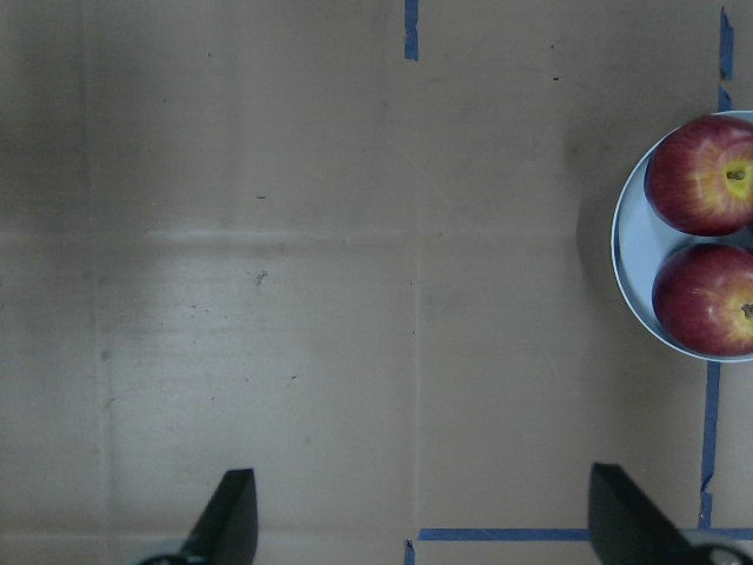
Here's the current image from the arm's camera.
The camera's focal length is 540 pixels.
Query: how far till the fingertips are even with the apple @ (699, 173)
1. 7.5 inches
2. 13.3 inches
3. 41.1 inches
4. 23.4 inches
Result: 1
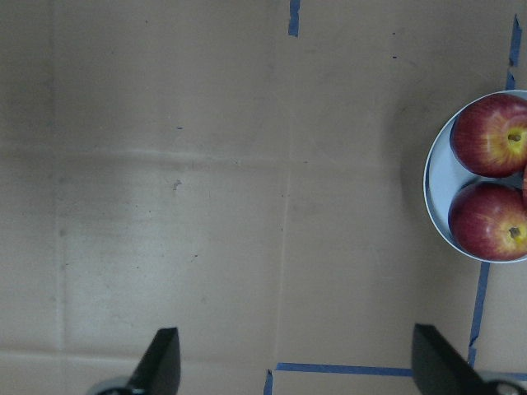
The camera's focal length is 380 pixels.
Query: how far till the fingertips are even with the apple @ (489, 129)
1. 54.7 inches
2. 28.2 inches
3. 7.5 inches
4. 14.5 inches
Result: 3
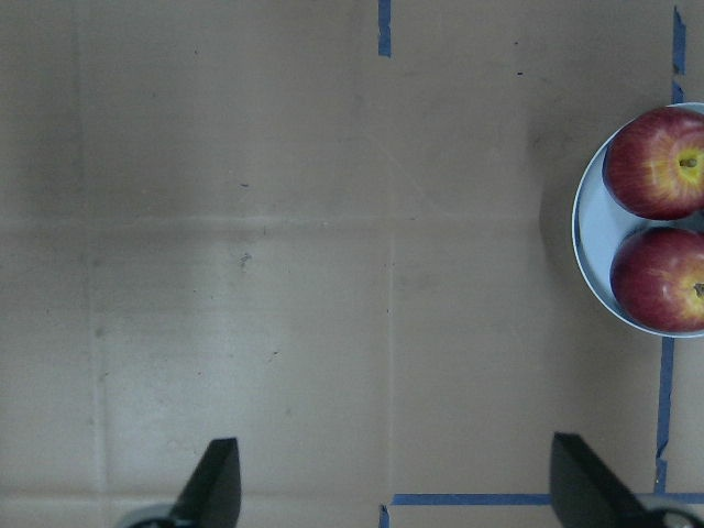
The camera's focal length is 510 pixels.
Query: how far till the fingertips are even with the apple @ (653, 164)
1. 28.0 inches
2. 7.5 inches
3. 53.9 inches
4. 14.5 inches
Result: 2
